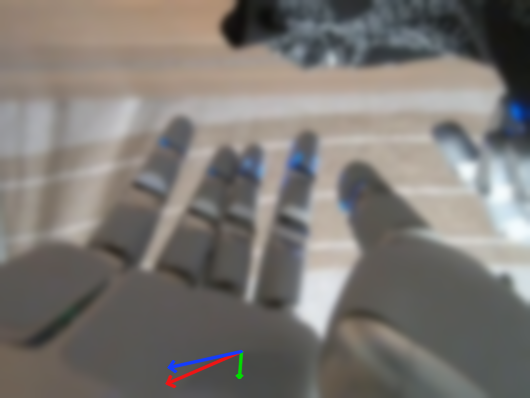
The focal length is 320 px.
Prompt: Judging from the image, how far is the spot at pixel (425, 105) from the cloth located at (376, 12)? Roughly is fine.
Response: around 58 cm

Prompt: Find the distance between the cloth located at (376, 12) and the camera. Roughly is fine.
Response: around 24 cm

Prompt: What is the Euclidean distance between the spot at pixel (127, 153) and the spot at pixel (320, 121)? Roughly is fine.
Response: around 43 cm

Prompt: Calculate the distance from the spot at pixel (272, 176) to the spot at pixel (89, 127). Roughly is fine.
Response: around 41 cm

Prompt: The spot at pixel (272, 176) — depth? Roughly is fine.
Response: around 74 cm

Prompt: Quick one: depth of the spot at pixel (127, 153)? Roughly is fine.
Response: around 72 cm

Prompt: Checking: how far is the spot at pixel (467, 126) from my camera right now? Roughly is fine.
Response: around 75 cm

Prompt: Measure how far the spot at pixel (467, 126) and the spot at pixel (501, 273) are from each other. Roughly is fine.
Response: around 34 cm

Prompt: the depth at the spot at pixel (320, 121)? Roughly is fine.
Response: around 73 cm

